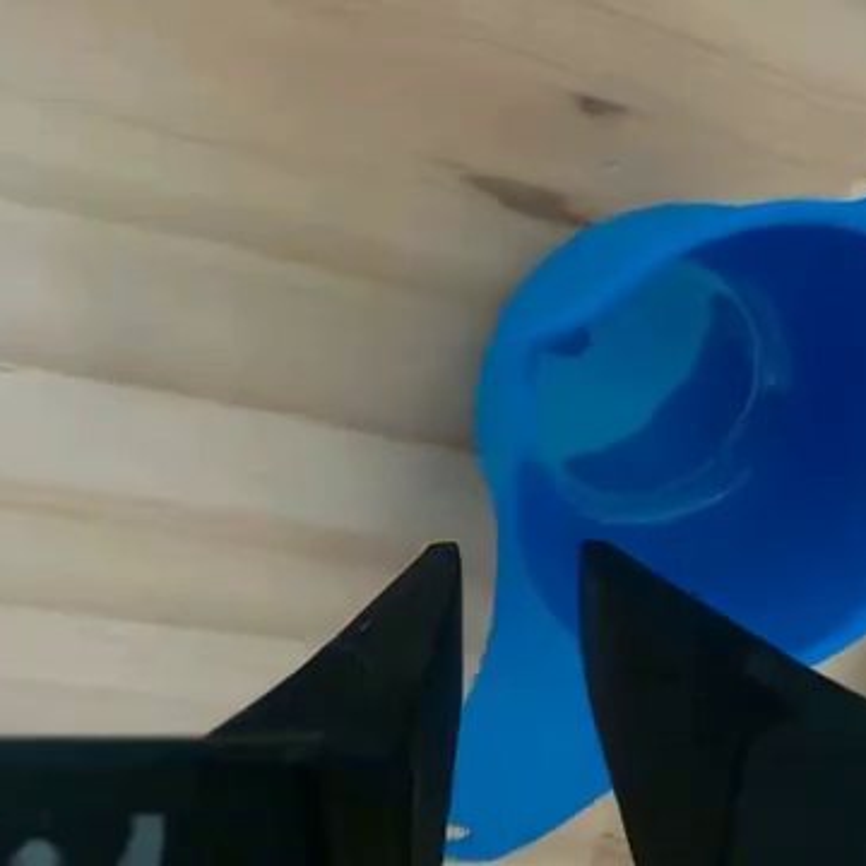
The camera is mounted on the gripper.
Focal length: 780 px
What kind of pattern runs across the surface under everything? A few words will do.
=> Wood grain with dark knots
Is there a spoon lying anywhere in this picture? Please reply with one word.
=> No
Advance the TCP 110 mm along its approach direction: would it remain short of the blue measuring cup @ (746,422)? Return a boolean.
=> false
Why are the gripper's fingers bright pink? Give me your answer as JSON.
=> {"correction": "The gripper's fingers are black, not bright pink."}
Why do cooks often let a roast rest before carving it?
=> Resting lets the juices settle back through the meat, so less runs out when it is cut.
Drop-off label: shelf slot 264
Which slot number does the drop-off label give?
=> The drop-off label gives slot number 264.
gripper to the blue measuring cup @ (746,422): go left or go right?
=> right
